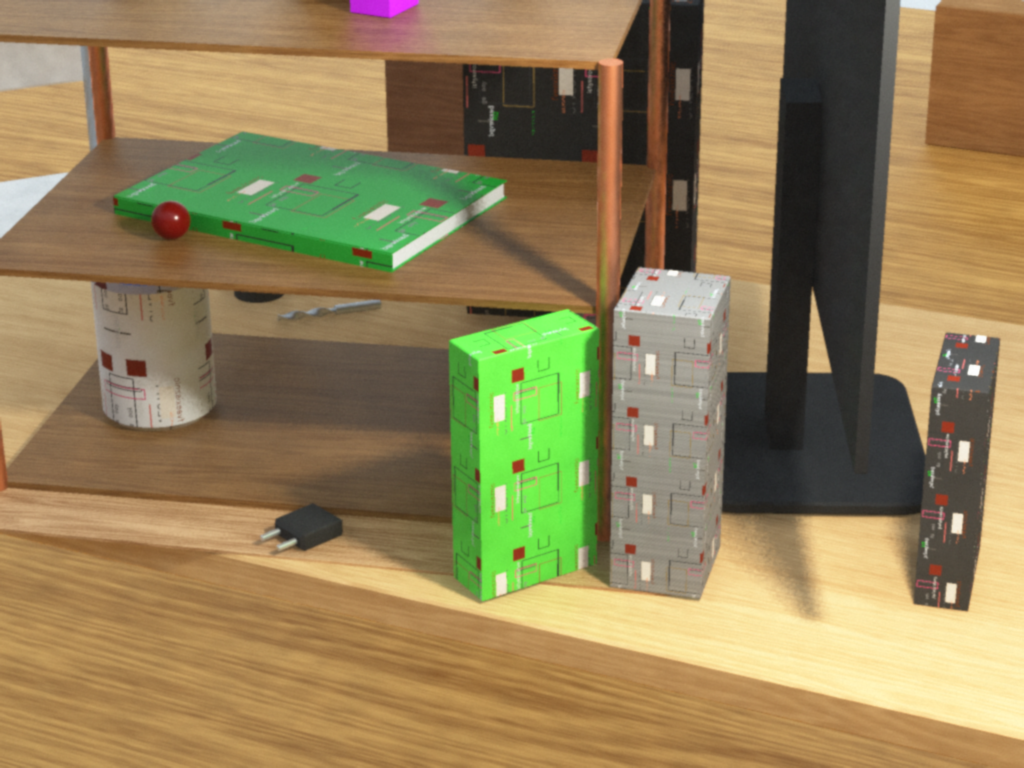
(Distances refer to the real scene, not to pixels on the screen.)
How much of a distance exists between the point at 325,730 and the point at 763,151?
2.420m

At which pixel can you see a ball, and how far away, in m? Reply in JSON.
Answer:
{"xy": [170, 220], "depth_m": 1.567}

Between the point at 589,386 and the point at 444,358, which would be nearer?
the point at 589,386

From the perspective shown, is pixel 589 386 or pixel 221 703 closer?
pixel 589 386

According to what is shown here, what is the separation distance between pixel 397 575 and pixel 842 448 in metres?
0.362

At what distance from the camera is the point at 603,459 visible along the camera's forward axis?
1510mm

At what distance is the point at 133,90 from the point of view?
541.9 centimetres

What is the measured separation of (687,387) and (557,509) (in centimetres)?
13.4

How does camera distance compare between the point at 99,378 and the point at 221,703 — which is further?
the point at 221,703

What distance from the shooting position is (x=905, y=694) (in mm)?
1366

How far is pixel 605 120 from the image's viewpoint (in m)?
1.405

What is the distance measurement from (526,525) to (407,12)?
0.358 metres

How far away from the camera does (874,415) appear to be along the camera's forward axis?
1690 millimetres

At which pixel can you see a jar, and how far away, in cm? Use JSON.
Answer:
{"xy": [154, 354], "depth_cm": 165.1}

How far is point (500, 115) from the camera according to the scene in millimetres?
1818

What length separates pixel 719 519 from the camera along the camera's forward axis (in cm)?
151.0

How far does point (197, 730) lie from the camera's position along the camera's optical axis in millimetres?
2933

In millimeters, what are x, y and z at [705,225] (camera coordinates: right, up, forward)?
(402, 329, 4575)

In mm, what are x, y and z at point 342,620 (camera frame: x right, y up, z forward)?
(-245, -341, 3181)
